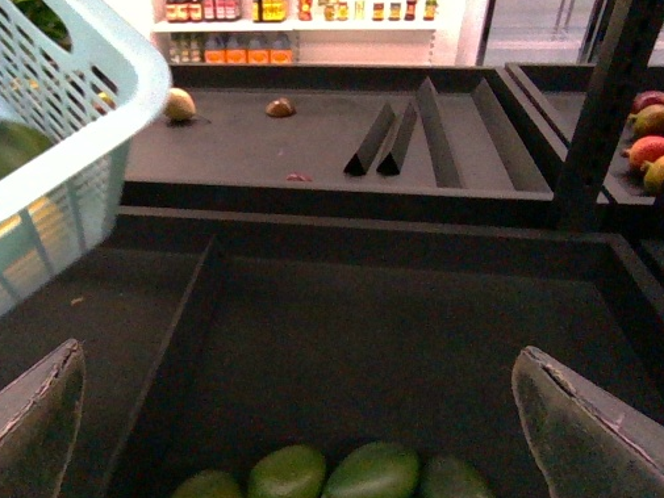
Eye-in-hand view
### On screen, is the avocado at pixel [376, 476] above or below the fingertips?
Below

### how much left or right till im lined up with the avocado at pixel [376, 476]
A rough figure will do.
Right 102mm

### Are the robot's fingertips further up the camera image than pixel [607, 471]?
Yes

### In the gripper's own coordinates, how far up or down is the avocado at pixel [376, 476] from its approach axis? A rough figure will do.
Down 353mm

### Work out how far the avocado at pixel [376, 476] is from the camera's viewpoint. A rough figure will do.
478mm

